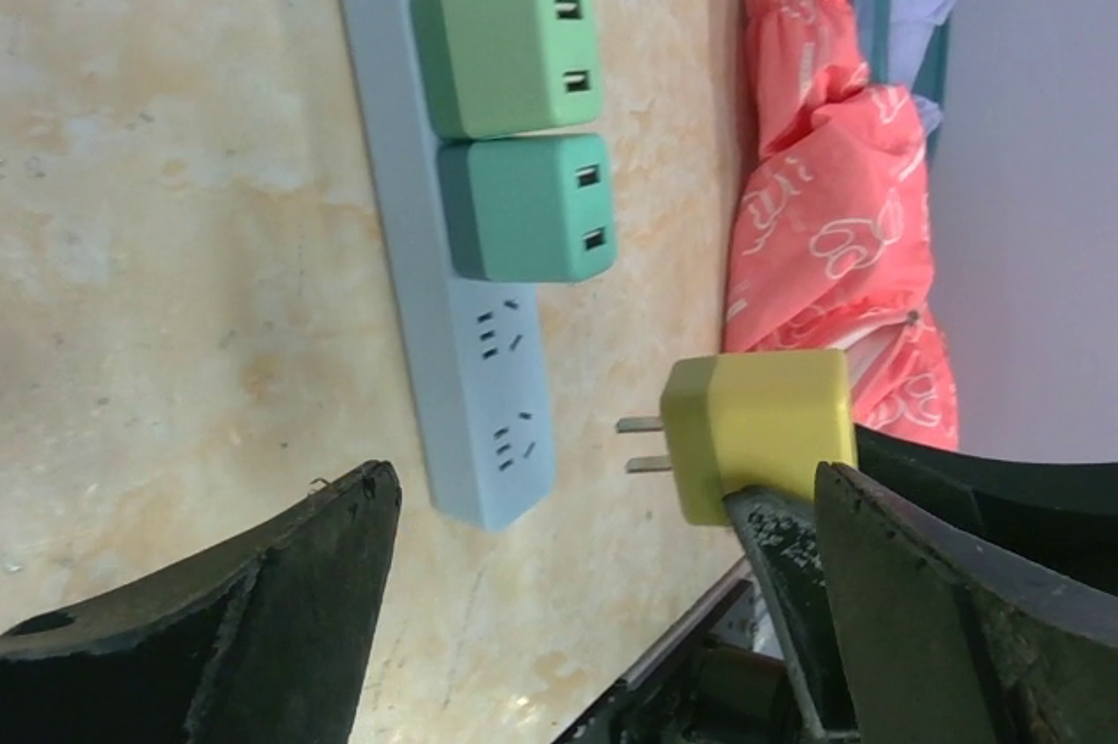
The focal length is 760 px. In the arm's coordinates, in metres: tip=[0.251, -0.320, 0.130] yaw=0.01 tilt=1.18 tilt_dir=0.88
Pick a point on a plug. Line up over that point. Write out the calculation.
Plug: pixel (760, 432)
Spot straight below the gripper: (247, 431)
Error right in the picture ~ 0.046 m
Error up in the picture ~ 0.005 m
Picture right, in the arm's axes = (cos(yaw), sin(yaw)) = (cos(0.01), sin(0.01)) = (1.000, 0.010)
Picture up, in the arm's axes = (-sin(yaw), cos(yaw)) = (-0.010, 1.000)
Move = error right * picture right + error up * picture up = 0.046 * (1.000, 0.010) + 0.005 * (-0.010, 1.000) = (0.046, 0.005) m
New position = tip + move = (0.251, -0.320) + (0.046, 0.005) = (0.297, -0.315) m
Distance to move = sqrt(0.046**2 + 0.005**2) = 0.046 m
Lined up before moving (within 0.02 m)? 0.046 >= 0.02, so no
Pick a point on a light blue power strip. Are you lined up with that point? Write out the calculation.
Light blue power strip: pixel (464, 321)
Spot straight below the gripper: (247, 431)
Error right in the picture ~ 0.058 m
Error up in the picture ~ 0.030 m
Picture right, in the arm's axes = (cos(yaw), sin(yaw)) = (cos(0.01), sin(0.01)) = (1.000, 0.010)
Picture up, in the arm's axes = (-sin(yaw), cos(yaw)) = (-0.010, 1.000)
Move = error right * picture right + error up * picture up = 0.058 * (1.000, 0.010) + 0.030 * (-0.010, 1.000) = (0.058, 0.031) m
New position = tip + move = (0.251, -0.320) + (0.058, 0.031) = (0.309, -0.289) m
Distance to move = sqrt(0.058**2 + 0.031**2) = 0.066 m
Lined up (within 0.02 m)? 0.066 >= 0.02, so no
